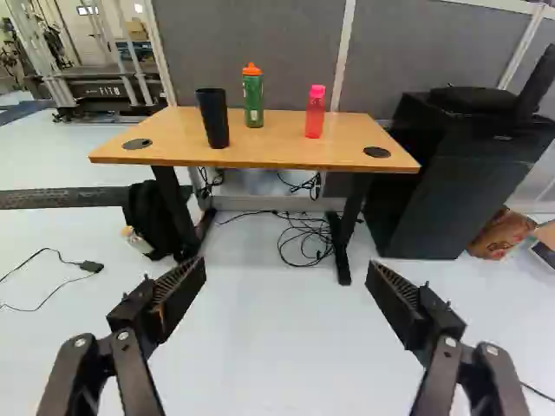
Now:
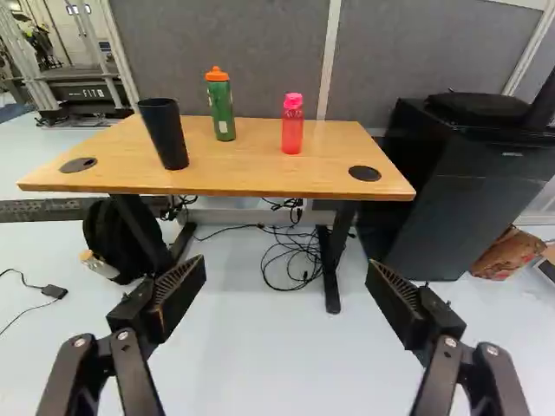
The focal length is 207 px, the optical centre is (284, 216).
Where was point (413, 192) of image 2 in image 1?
[419, 166]
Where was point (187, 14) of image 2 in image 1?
[221, 17]
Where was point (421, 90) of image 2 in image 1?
[424, 85]
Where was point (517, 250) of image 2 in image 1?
[510, 229]
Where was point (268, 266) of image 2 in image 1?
[284, 245]
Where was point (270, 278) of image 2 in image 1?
[286, 256]
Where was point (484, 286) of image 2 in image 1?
[481, 265]
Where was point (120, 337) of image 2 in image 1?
on the gripper
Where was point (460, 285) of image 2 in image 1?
[459, 264]
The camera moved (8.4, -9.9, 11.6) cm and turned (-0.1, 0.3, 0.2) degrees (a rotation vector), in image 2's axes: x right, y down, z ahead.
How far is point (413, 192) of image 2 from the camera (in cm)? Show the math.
In image 1: (419, 166)
Lens distortion: small
With the camera's turn undone = (419, 166) rotated by (0.1, -0.3, -0.2) degrees = (417, 165)
Shift in y = 165 - 192 = -27 px
Pixels from centre = 165 - 216 = -51 px
Depth = (focal length * move down - pixels from centre * move ahead) / shift = (207 * (-9.9) - (-51) * 11.6) / (-27) = (-2049.3 - (-591.6)) / (-27) = -1457.7 / (-27) = 54.0 cm
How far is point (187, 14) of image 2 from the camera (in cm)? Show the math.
In image 1: (221, 17)
Lens distortion: too large to triangulate
Depth by eye ~ 76.4 cm
